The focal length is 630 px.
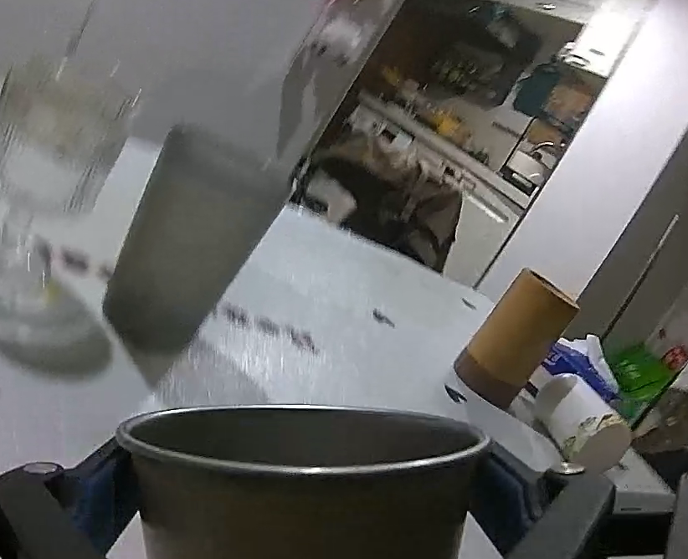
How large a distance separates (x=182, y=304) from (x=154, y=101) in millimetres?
1008

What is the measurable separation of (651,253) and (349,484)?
6.893 ft

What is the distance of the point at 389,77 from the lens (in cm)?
349.7

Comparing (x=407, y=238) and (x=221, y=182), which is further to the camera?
(x=407, y=238)

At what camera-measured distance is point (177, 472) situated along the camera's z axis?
0.107 metres

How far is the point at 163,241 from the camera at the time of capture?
1.029ft

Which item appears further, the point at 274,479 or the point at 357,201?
the point at 357,201

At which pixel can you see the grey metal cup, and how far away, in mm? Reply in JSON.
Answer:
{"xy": [303, 506], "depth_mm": 102}

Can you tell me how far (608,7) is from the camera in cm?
214.6

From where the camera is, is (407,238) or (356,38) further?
(407,238)

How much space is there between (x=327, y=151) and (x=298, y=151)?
68 mm

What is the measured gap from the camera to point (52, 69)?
26.4 cm

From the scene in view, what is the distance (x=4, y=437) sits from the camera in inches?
8.48

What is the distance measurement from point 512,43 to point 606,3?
0.857 meters

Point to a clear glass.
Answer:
(39, 217)

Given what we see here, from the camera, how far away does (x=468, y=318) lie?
81.1cm

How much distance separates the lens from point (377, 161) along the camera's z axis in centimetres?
143.8

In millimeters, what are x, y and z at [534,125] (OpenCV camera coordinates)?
(893, -716, 2769)

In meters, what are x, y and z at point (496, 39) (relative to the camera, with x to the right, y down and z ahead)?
(0.794, -1.228, 2.982)
